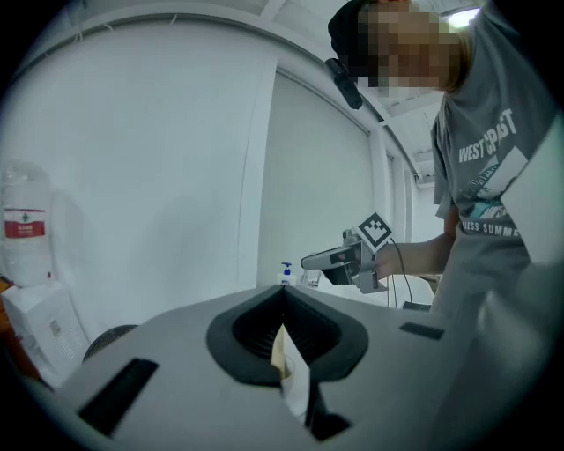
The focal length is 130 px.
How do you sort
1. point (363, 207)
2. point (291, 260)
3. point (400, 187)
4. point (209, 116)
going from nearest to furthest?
point (209, 116) → point (291, 260) → point (363, 207) → point (400, 187)

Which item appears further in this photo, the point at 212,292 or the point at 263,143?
the point at 263,143

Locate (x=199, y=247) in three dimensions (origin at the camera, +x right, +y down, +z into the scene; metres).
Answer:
(-0.334, 0.095, 0.483)

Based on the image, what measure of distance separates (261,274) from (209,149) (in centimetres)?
71.8

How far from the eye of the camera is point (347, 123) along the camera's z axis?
1.230 metres

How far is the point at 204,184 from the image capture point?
484 mm

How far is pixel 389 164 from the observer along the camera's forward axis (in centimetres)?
187.9

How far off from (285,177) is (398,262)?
2.542 ft

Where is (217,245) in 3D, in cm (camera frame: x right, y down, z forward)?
(-27.2, 8.7, 51.8)

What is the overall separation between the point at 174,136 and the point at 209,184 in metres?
0.265

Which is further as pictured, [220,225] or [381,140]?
[381,140]

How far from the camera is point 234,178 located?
1.786 ft

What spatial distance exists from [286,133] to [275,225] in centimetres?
66.1

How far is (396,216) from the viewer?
1.935 meters

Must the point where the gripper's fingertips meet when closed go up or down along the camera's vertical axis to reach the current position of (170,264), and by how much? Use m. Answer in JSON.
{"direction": "down", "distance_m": 0.106}

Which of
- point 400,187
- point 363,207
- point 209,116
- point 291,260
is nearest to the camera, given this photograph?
point 209,116

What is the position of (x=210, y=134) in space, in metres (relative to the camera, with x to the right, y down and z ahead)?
(-0.315, -0.394, 0.473)

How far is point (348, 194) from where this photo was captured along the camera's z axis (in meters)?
1.197

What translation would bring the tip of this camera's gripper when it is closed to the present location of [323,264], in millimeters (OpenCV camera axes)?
(72, 25, 137)

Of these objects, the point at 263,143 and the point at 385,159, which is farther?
the point at 385,159

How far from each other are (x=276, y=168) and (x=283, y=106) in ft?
1.813

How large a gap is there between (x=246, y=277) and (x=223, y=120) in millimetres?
747

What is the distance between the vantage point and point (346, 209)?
1.182 m

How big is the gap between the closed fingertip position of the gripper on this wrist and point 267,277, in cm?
75.3

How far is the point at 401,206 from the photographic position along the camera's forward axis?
6.137 feet

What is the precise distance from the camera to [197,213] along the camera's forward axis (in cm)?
47.6

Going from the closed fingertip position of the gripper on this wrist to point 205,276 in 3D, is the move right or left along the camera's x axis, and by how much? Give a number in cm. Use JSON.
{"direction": "left", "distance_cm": 33.0}
